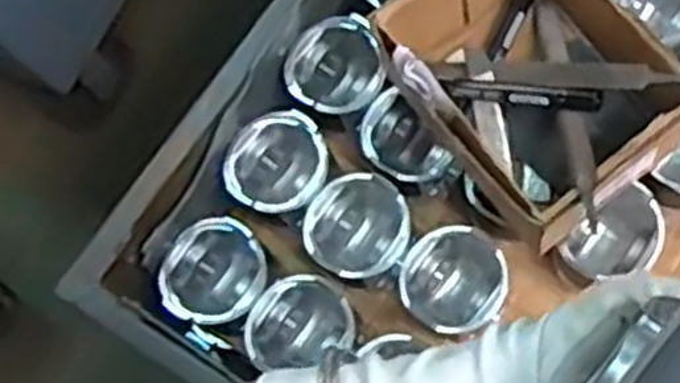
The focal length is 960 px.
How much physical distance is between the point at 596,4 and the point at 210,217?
34.5 centimetres

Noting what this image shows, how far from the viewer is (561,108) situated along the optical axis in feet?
2.236

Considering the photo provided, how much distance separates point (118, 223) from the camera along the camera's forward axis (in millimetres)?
770

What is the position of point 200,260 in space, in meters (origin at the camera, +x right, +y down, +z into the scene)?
(-0.110, 0.057, 0.794)

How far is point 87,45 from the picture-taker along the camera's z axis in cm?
135.8

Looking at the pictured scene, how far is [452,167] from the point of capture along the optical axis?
0.778 meters

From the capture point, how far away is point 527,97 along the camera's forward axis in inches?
27.33

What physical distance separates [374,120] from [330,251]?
0.373 feet

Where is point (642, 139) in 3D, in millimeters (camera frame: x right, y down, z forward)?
(206, -37, 638)

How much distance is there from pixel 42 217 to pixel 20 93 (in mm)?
188

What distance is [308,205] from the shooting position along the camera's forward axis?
30.84 inches

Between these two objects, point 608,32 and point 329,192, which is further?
point 329,192

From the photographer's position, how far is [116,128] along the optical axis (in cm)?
157.2

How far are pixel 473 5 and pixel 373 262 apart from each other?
0.213 metres

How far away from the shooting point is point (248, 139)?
803 mm

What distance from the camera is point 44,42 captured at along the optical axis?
1.280 meters

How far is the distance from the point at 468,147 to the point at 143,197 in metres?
0.260

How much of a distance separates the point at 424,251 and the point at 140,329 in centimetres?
22.4

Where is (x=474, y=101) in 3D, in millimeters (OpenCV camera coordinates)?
(104, -70, 739)
